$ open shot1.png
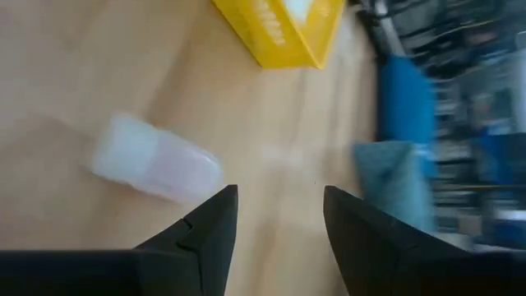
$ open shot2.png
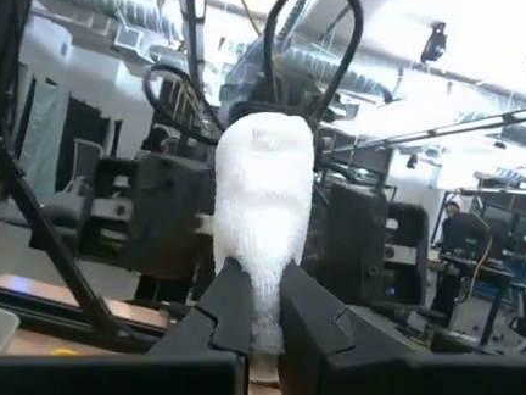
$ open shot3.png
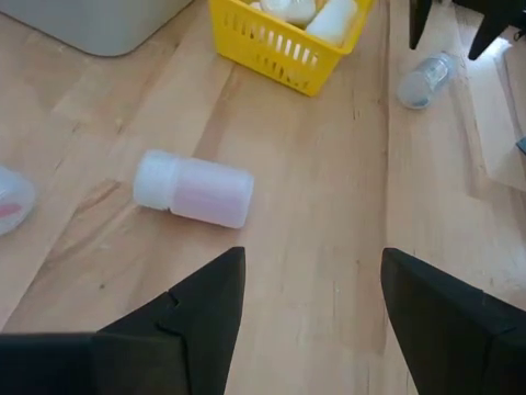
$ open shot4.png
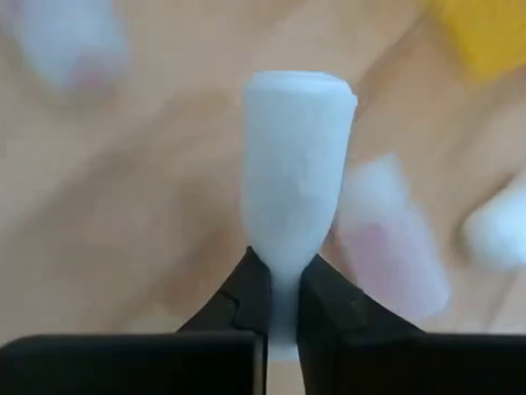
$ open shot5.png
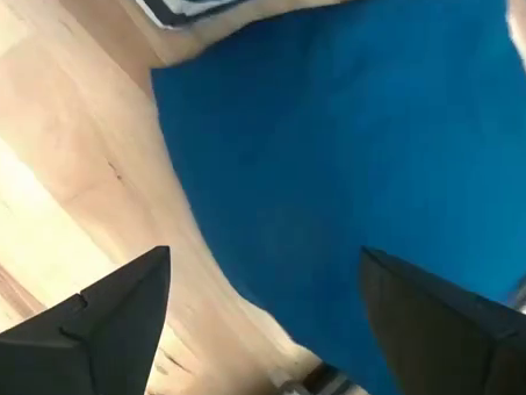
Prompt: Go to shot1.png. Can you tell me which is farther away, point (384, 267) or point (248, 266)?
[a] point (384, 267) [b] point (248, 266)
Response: b

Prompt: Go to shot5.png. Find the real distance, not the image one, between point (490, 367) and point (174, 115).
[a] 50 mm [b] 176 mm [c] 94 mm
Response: b

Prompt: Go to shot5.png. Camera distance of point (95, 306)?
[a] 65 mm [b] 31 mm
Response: a

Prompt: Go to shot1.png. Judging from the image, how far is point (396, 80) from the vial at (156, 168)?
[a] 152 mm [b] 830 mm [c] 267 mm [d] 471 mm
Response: d

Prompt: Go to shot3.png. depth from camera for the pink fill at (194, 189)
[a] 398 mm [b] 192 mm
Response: b

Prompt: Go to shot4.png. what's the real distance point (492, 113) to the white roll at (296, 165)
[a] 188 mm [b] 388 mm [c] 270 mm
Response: a

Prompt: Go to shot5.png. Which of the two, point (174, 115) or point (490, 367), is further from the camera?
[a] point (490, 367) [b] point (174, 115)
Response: b

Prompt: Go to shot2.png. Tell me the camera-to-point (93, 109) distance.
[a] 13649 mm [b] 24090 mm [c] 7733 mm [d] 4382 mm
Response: d

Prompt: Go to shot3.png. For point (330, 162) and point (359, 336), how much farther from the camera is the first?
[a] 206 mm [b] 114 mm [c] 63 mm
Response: c

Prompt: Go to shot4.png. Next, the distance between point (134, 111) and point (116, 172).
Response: 25 mm.

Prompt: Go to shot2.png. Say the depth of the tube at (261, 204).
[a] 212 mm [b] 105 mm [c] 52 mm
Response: b

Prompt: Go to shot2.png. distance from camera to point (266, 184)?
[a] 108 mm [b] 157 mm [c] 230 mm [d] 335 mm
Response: a

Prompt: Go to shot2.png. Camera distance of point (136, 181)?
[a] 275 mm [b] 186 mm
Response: b

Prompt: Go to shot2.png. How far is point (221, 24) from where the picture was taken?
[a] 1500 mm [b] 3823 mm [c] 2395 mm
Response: b

